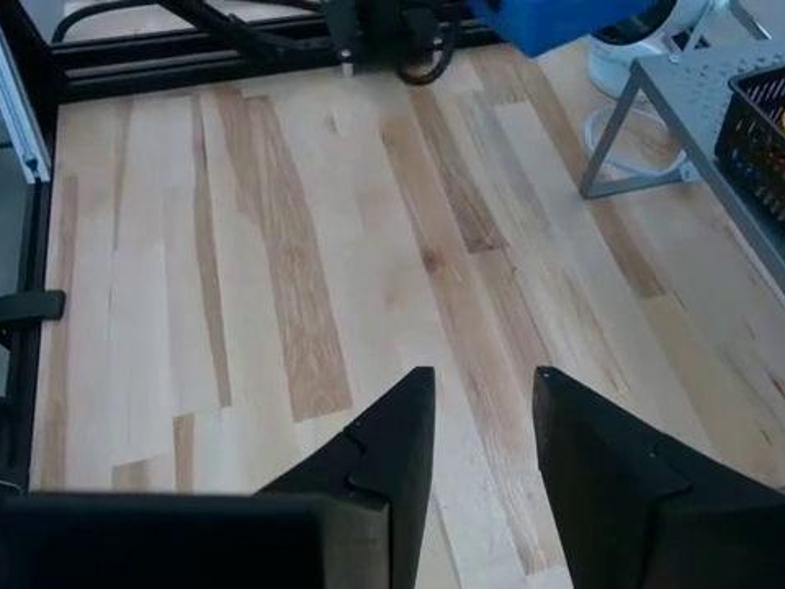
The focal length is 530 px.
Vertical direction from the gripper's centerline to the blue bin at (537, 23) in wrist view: Up.
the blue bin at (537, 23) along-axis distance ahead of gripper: 34.9 cm.
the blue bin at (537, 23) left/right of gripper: Right.
